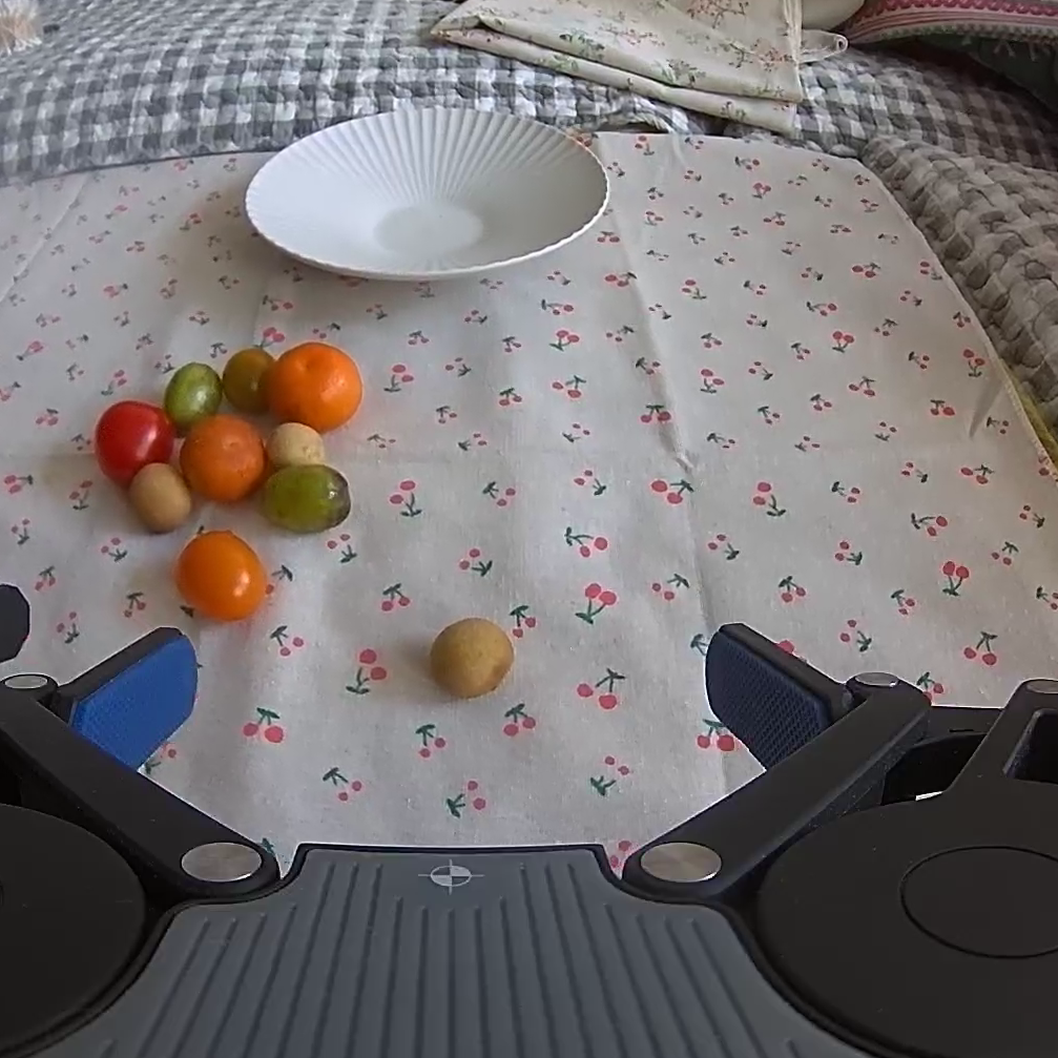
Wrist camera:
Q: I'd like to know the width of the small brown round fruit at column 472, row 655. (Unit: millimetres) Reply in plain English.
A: I'd say 28 mm.
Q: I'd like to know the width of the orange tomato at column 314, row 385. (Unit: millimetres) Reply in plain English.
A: I'd say 43 mm.
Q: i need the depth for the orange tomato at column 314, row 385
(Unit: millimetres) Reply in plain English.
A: It's about 336 mm away.
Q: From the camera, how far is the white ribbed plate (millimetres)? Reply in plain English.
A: About 492 mm from the camera.
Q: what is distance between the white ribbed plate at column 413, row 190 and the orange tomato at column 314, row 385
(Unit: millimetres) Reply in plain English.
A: That's roughly 211 mm.
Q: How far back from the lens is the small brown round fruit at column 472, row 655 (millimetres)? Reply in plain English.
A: Approximately 252 mm.
